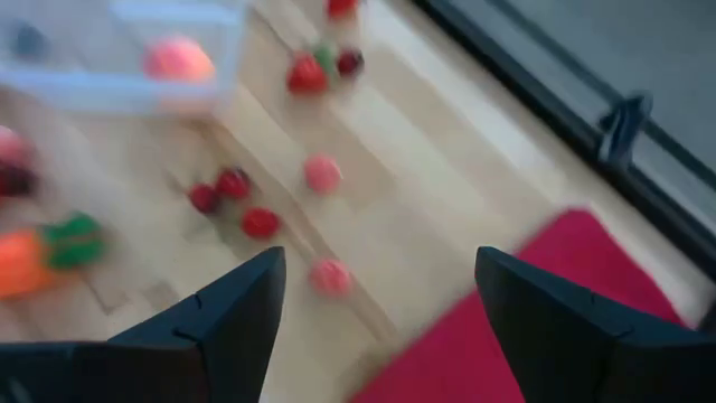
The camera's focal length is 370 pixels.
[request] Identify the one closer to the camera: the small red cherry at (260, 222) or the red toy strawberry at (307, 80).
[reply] small red cherry
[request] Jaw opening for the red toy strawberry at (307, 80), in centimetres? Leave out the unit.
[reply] 3
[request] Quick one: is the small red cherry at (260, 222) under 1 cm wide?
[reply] no
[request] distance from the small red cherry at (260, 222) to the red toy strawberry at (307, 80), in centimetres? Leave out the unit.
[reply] 12
